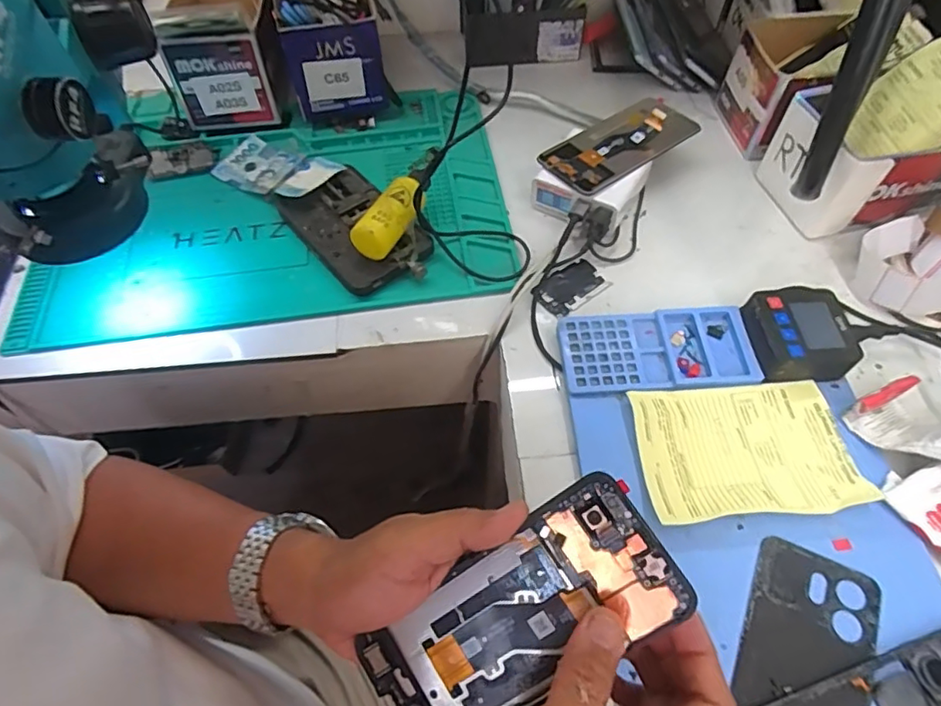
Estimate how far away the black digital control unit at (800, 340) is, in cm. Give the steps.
Edge pixels: (748, 336), (856, 336)
Actual size ≈ 8.5 cm
Apparent size = 856 − 748 = 108 px
Focal length ≈ 570 px
Distance from the camera = focal length × actual size / apparent size = 570 × 8.5 / 108 = 44.9 cm
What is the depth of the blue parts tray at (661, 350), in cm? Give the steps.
Edge pixels: (561, 358), (751, 345)
Actual size ≈ 15.3 cm
Apparent size = √((751 − 561)² + (358 − 345)²) = 190 px
Distance from the camera = focal length × actual size / apparent size = 570 × 15.3 / 190 = 45.9 cm
